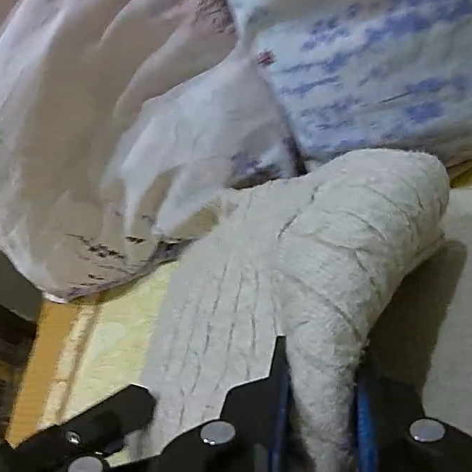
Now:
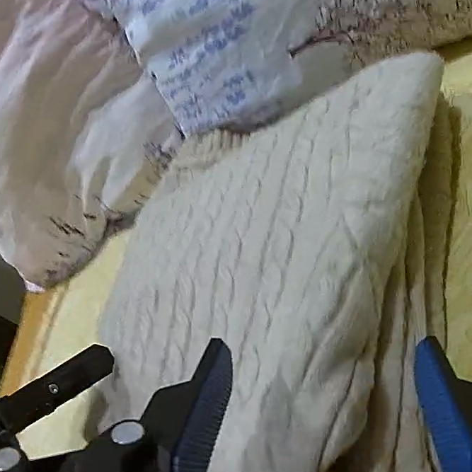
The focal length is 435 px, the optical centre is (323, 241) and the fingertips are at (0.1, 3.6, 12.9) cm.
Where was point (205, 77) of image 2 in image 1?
[374, 71]
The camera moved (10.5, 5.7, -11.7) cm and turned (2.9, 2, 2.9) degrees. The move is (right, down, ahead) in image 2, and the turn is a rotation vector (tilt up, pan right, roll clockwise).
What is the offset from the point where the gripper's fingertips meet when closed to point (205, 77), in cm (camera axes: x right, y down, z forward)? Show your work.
Same point in image 1: (374, 71)
Lens distortion: too large to triangulate
Depth by eye ≈ 31.2 cm
Right of the camera ≈ -9.2 cm
Down from the camera ≈ -12.7 cm
Offset = (right, down, depth) - fingertips = (-9.2, -12.7, 31.2) - (0.1, 3.6, 12.9) = (-9.3, -16.3, 18.3) cm
Would the fingertips close on that exact spot? no
